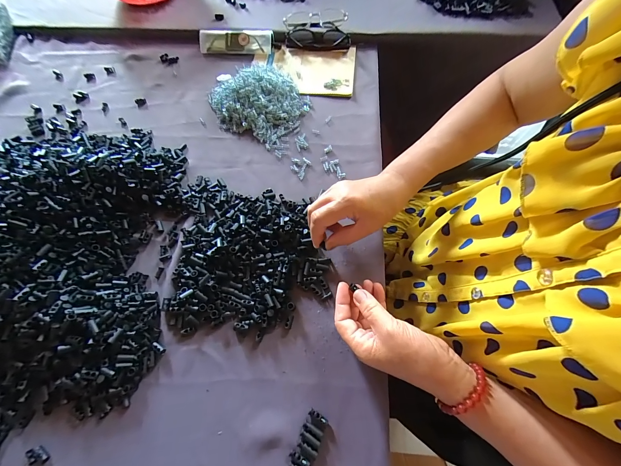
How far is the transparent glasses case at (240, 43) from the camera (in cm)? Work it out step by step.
Edges: (199, 42), (272, 42)
Physical size: about 15.1 cm
Size in pixels = 272 - 199 = 73 px
Focal length: about 260 px
Distance = focal length * physical size / size in pixels = 260 * 15.1 / 73 = 53.8 cm
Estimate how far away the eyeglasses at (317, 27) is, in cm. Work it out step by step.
Edges: (285, 42), (349, 35)
Physical size: about 13.4 cm
Size in pixels = sqrt((349 - 285)^2 + (42 - 35)^2) = 64 px
Distance = focal length * physical size / size in pixels = 260 * 13.4 / 64 = 54.4 cm
